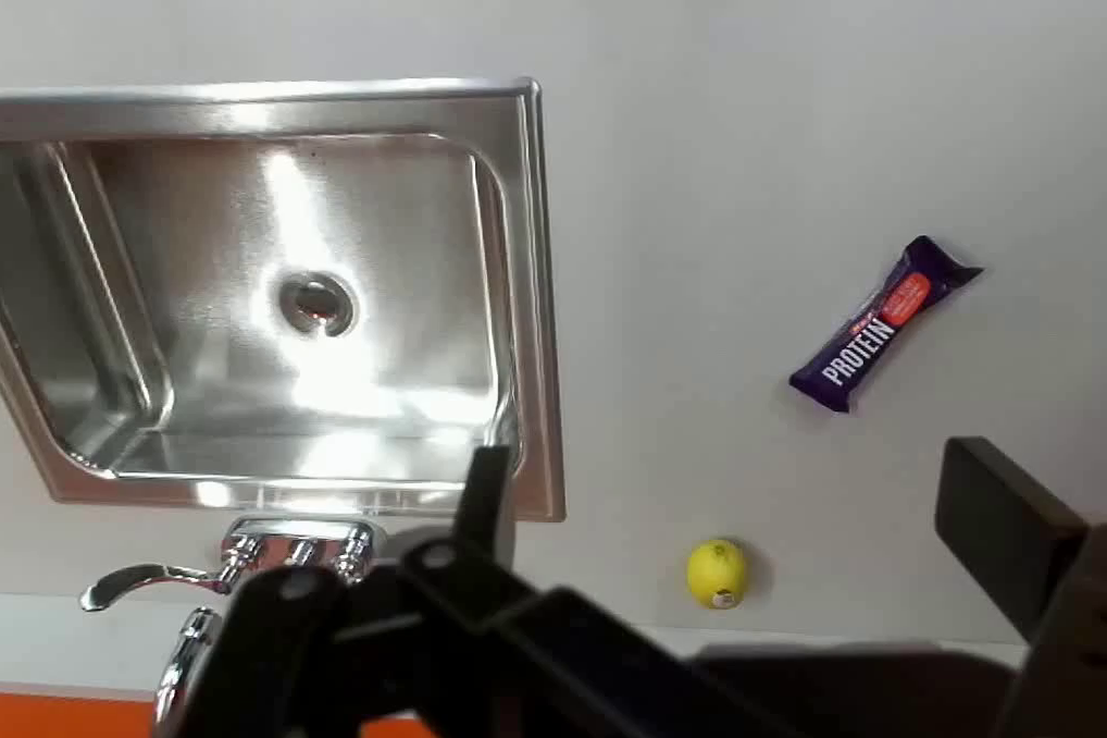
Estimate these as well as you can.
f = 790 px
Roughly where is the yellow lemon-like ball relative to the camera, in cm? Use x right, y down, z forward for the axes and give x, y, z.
(12.0, 16.0, 67.0)
